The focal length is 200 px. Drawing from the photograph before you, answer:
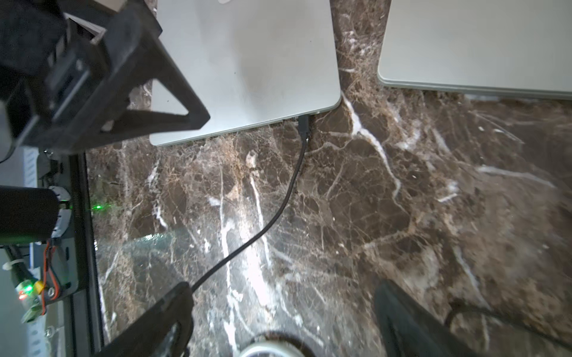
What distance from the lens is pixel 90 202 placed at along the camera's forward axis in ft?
0.866

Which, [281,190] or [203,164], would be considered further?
[203,164]

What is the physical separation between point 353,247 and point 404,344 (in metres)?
0.083

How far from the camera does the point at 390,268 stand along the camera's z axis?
0.151 metres

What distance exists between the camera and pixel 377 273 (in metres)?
0.153

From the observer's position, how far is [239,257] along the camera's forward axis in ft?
0.621

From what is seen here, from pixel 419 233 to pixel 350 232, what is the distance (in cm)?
4.9

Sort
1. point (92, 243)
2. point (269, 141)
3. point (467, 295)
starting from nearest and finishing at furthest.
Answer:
point (467, 295), point (269, 141), point (92, 243)

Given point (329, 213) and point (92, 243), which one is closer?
point (329, 213)

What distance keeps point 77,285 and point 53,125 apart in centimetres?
25.7

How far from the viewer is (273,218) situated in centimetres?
16.8

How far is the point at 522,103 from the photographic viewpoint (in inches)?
5.57

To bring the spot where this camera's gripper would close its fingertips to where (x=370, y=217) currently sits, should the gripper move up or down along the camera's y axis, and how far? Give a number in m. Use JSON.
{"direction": "up", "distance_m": 0.021}

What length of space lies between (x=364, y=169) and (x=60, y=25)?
0.181m

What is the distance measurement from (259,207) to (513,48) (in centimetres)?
21.8

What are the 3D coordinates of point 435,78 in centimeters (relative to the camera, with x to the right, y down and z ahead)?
(11.2, -6.8, 14.9)

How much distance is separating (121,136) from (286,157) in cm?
12.1

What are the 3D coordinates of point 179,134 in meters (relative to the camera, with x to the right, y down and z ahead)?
(-0.113, -0.042, 0.216)

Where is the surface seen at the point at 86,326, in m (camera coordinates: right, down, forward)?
(-0.232, 0.163, 0.234)

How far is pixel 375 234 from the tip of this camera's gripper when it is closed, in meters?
0.095

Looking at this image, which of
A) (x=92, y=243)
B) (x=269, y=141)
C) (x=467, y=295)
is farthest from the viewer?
(x=92, y=243)

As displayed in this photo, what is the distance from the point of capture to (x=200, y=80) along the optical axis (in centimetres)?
21.7

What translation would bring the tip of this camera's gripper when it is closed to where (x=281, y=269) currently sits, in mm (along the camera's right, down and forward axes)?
(-4, 25, 80)

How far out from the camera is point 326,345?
0.514ft

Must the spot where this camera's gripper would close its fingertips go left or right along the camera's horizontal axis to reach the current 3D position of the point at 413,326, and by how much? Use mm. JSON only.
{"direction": "right", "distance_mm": 44}

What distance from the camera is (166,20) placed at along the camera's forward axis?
247 millimetres
